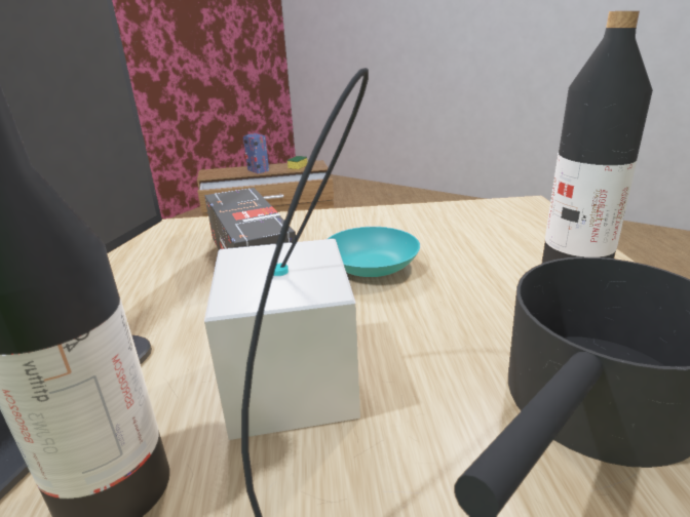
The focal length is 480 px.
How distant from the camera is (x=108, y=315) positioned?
289 mm

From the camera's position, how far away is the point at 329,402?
39.3cm

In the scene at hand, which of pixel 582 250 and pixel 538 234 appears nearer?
pixel 582 250

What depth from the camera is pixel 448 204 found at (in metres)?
0.87

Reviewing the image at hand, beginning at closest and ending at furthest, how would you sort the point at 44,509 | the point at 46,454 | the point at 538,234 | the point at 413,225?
1. the point at 46,454
2. the point at 44,509
3. the point at 538,234
4. the point at 413,225

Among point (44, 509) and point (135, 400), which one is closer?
point (135, 400)

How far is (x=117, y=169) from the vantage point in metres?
0.55

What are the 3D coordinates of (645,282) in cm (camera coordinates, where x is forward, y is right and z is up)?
(43.5, 28.6, -2.3)

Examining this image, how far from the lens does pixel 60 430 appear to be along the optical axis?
28.7cm

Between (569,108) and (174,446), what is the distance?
0.53 meters

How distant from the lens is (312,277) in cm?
39.1

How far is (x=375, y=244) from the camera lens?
69.9 centimetres

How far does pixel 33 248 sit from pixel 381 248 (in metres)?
0.49

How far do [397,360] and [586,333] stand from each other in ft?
0.66

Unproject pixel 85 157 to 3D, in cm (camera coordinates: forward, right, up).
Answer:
(50.7, -26.1, 10.3)

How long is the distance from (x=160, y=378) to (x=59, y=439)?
0.601 ft

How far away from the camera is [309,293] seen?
1.207ft
